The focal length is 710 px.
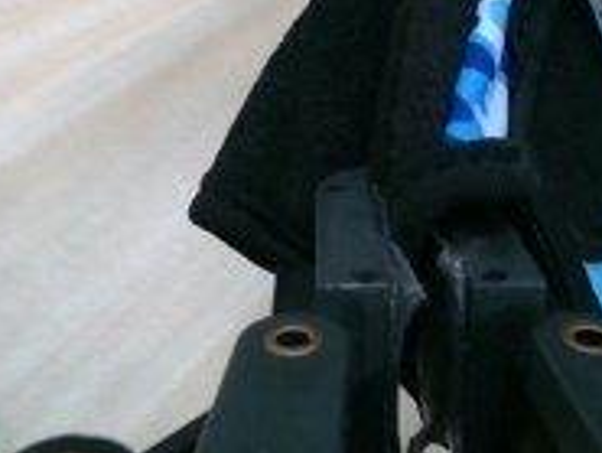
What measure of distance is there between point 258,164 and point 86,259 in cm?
11.7

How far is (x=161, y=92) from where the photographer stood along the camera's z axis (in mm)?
234

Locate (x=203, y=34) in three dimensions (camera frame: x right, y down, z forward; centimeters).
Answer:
(-3.5, -6.9, 25.2)

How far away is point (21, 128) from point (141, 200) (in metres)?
0.042

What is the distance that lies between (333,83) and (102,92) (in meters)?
0.150

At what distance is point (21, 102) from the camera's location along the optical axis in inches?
8.56

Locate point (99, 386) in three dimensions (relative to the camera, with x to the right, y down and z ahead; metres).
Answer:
(-0.051, 0.040, 0.185)

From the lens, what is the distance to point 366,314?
2.74 inches

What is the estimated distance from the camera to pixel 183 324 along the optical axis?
0.651 ft

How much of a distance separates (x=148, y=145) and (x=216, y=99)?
3.1 cm

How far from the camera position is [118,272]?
7.89 inches

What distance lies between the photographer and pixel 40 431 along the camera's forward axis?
0.578 feet

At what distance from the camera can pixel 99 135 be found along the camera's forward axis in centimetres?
21.9

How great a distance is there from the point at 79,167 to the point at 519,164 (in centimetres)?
16.2

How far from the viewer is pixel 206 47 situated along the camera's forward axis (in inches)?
9.81

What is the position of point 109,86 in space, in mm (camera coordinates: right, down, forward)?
(-62, -45, 229)

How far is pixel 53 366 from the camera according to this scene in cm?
18.4
